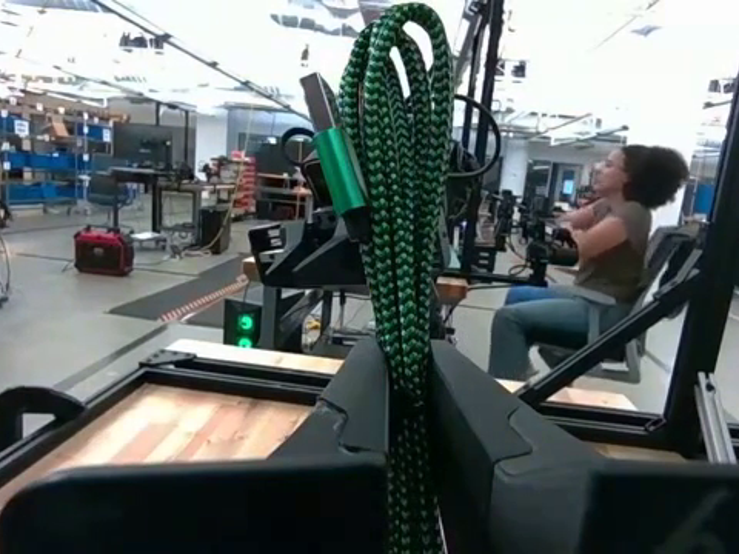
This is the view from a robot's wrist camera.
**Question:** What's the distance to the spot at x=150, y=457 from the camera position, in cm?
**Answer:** Approx. 54.0 centimetres

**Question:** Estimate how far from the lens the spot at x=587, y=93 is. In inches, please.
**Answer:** Approx. 194.2 inches

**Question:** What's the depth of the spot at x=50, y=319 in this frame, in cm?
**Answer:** Approx. 353.5 centimetres

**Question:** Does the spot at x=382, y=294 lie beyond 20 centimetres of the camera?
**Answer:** No

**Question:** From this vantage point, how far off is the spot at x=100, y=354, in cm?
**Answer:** Approx. 301.2 centimetres

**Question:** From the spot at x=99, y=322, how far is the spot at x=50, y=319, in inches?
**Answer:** Approx. 13.7 inches

